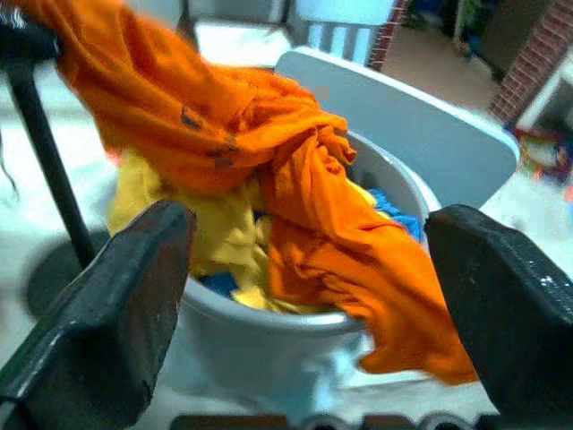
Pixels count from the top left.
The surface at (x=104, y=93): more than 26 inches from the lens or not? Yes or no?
no
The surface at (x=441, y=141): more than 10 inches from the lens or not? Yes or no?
yes
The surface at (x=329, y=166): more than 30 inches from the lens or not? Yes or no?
no
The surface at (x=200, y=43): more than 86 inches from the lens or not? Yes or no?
no
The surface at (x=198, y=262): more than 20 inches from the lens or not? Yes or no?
no
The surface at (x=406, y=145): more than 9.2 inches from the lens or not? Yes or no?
yes
